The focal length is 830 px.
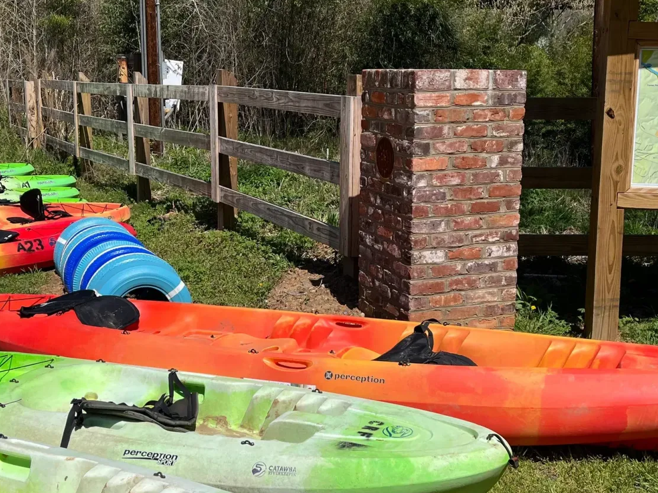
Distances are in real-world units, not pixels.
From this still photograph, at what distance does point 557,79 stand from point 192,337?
28.7 feet

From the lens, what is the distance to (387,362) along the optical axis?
3.97m

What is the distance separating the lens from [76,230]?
269 inches

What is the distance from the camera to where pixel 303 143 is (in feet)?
47.2

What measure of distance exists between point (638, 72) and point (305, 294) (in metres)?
2.84

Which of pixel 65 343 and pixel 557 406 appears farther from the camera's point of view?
pixel 65 343

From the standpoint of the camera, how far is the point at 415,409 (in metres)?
3.61

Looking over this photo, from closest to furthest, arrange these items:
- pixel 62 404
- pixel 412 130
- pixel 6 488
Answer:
pixel 6 488 → pixel 62 404 → pixel 412 130

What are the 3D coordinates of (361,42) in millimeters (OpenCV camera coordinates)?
(654, -4114, 16552)

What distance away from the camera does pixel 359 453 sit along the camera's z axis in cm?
318

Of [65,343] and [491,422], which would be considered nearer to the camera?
[491,422]

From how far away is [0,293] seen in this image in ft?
19.8

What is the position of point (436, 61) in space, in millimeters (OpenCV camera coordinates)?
(2058, -3537, 15685)

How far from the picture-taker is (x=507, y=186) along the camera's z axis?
16.7ft

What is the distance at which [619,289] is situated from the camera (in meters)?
5.18

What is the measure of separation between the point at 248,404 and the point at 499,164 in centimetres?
223

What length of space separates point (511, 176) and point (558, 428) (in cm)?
186

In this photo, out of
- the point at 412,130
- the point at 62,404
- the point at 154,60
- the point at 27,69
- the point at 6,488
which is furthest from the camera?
the point at 27,69

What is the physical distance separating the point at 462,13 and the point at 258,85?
15.3 feet

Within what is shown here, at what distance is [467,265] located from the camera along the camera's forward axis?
5.09 meters

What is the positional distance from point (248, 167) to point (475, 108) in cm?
668

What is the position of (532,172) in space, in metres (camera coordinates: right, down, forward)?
(1.49, -0.54, 6.07)

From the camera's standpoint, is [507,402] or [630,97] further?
[630,97]
